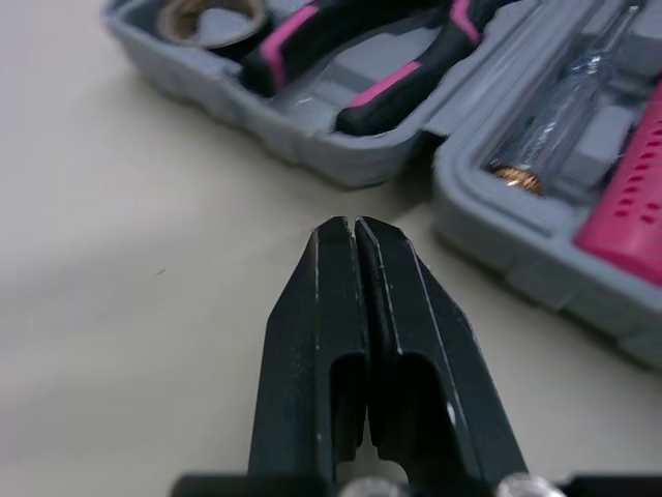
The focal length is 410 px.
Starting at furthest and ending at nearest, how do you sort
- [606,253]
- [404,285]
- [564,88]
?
[564,88], [606,253], [404,285]

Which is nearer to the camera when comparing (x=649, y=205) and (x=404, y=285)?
(x=404, y=285)

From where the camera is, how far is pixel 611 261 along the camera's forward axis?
0.091 m

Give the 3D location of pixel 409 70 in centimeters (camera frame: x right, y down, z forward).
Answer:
(2.4, -5.4, 12.3)

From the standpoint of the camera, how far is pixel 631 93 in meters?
0.138

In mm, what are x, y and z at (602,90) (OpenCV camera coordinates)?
(92, -53, 135)

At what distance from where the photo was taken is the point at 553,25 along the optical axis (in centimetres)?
13.5

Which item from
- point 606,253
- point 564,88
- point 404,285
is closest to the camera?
point 404,285

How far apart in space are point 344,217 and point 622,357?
80mm

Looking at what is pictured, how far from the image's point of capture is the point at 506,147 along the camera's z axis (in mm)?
118

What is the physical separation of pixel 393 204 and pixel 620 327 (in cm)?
6.6

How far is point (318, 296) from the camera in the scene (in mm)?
64

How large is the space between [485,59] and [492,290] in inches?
2.89

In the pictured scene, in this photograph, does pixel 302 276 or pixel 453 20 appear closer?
pixel 302 276

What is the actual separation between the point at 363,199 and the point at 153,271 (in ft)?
0.214

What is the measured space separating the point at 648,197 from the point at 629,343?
0.036 metres

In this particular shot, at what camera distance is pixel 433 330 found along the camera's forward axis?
6.0 centimetres

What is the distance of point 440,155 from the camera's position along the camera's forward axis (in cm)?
10.7

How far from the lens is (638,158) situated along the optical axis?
0.110 meters

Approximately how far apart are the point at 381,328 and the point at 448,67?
0.333ft

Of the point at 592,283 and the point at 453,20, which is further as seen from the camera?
the point at 453,20

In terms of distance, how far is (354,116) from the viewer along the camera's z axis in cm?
11.3

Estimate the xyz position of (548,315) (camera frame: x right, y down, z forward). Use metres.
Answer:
(0.058, 0.018, 0.108)
